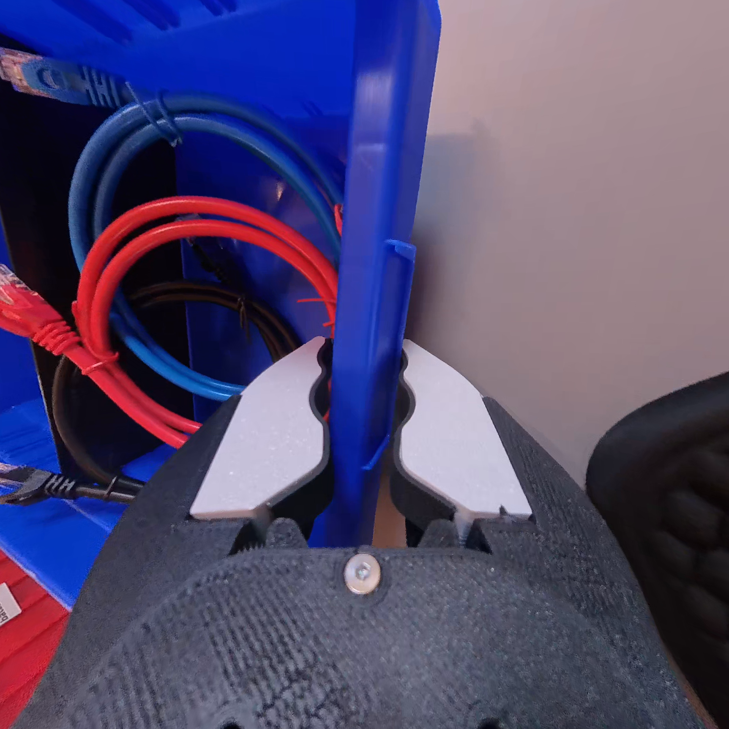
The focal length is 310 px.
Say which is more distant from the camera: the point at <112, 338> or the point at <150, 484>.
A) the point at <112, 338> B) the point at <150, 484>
A) the point at <112, 338>
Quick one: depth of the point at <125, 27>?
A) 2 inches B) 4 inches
B) 4 inches
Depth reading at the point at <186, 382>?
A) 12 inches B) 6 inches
B) 6 inches
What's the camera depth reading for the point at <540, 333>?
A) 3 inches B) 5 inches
B) 5 inches
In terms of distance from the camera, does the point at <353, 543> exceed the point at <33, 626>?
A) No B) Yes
A) No
